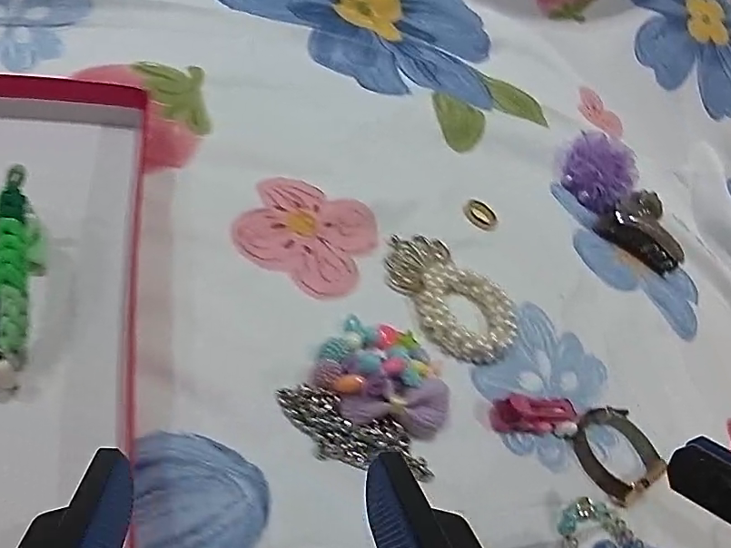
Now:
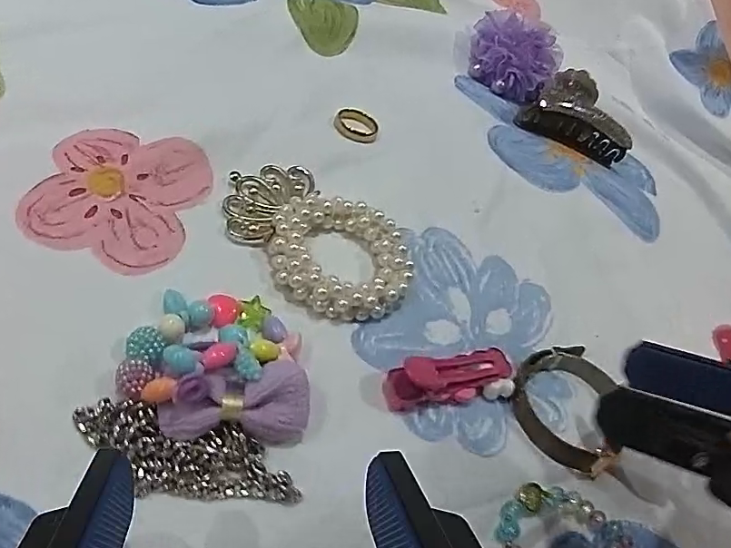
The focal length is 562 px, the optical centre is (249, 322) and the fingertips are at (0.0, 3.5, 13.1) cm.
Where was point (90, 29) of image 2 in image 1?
[279, 92]
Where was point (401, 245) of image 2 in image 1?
[511, 312]
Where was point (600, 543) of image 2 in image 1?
out of view
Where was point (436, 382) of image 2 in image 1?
[530, 413]
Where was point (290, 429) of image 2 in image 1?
[432, 427]
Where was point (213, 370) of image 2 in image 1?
[388, 375]
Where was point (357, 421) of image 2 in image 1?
[470, 432]
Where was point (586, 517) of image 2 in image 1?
[618, 532]
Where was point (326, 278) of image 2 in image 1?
[459, 326]
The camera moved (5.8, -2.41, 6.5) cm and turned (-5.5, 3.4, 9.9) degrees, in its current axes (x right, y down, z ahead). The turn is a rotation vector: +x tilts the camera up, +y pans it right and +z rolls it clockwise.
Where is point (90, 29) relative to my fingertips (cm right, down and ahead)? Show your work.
Match in image 1: (279, 92)
Lens distortion: too large to triangulate
Estimated depth ≈ 27.1 cm
Right of the camera ≈ -8.8 cm
Down from the camera ≈ -16.2 cm
Offset = (right, down, depth) − fingertips = (-8.8, -16.2, 27.1) − (0.0, 3.5, 13.1) = (-8.8, -19.7, 14.0) cm
Between the fingers? no
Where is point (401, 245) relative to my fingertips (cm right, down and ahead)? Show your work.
Match in image 1: (511, 312)
Lens distortion: too large to triangulate
Estimated depth ≈ 22.7 cm
Right of the camera ≈ 6.4 cm
Down from the camera ≈ -3.2 cm
Offset = (right, down, depth) − fingertips = (6.4, -3.2, 22.7) − (0.0, 3.5, 13.1) = (6.4, -6.7, 9.6) cm
Between the fingers? no
